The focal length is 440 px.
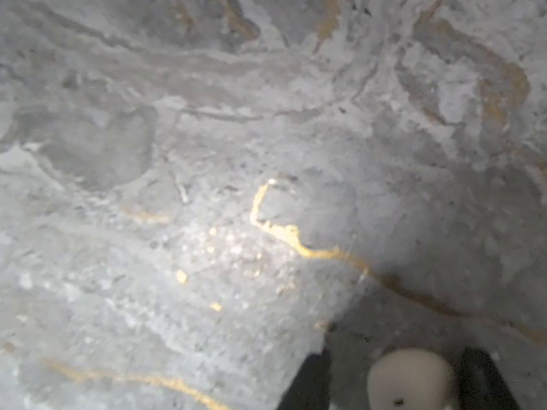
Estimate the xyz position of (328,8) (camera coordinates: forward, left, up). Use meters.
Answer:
(0.084, -0.010, 0.036)

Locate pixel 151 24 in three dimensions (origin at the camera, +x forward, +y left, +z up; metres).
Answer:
(0.097, 0.024, 0.035)

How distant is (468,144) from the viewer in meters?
0.082

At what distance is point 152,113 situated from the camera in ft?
0.335

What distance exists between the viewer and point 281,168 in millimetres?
96

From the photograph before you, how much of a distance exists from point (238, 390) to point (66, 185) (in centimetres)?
5.7

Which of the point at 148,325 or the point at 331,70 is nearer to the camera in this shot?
the point at 331,70

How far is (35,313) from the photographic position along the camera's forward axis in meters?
0.125

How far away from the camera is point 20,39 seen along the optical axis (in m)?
0.107

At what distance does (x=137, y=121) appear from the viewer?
0.104m

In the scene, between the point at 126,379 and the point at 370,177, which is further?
the point at 126,379

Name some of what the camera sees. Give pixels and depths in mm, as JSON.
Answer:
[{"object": "cream earbud", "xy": [411, 393], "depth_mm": 96}]

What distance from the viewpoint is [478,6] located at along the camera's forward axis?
74mm

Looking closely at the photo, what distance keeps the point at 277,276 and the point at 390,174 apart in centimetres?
3.3

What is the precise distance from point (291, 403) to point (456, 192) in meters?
0.047

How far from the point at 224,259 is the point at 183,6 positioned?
0.051 meters

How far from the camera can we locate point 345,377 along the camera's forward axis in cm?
10.5

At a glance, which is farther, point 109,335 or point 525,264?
point 109,335
